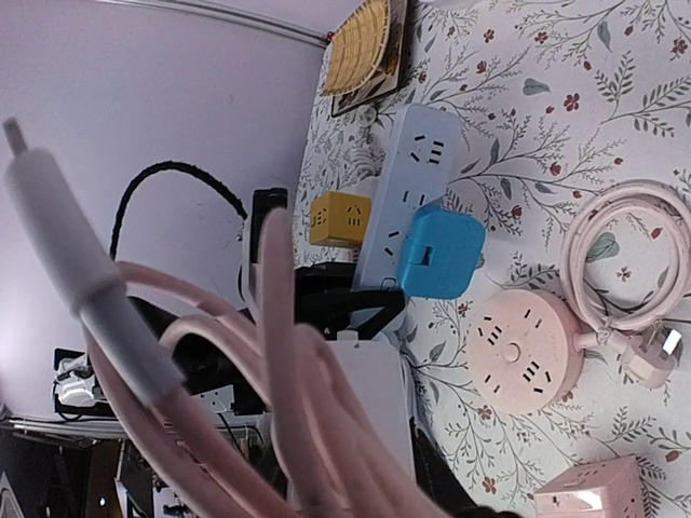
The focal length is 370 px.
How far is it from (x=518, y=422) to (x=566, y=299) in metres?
0.116

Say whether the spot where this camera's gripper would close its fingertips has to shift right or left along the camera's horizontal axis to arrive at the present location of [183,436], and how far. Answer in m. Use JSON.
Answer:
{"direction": "left", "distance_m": 0.036}

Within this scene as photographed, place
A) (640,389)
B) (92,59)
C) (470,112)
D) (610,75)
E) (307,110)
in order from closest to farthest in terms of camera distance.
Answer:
(640,389) → (610,75) → (470,112) → (92,59) → (307,110)

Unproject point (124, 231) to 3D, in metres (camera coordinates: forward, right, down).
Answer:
(0.690, -0.477, -0.055)

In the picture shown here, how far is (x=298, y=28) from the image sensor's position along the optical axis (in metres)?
0.745

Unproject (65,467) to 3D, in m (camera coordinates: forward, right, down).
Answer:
(3.590, -4.050, 3.022)

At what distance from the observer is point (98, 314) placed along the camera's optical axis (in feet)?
0.214

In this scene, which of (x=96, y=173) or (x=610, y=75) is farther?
(x=96, y=173)

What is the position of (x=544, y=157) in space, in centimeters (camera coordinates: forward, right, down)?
(27.6, 16.8, -8.6)

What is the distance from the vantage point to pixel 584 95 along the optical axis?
23.8 centimetres

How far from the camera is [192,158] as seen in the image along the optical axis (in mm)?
728

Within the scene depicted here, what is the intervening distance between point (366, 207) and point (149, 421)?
16.16 inches

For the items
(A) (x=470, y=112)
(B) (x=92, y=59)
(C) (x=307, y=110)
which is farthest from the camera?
(C) (x=307, y=110)

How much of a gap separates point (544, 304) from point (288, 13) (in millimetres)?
776

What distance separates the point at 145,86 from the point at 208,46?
0.544ft

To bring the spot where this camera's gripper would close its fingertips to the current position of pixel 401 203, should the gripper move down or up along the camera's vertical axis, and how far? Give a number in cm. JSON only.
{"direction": "up", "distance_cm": 9.0}

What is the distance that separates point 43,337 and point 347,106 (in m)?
0.819

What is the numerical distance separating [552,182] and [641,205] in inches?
3.47

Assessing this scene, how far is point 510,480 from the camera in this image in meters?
0.266

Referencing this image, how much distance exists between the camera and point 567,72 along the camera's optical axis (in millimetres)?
251

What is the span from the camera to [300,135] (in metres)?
0.829

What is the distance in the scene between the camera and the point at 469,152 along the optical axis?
35.9 centimetres

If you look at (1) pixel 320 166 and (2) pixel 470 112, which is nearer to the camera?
(2) pixel 470 112

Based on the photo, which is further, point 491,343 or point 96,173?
point 96,173

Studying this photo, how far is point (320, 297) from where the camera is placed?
26.0cm

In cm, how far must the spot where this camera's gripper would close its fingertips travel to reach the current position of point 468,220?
19.3

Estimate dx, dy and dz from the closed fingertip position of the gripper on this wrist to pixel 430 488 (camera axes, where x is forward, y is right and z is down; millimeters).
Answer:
(-29, 16, -5)
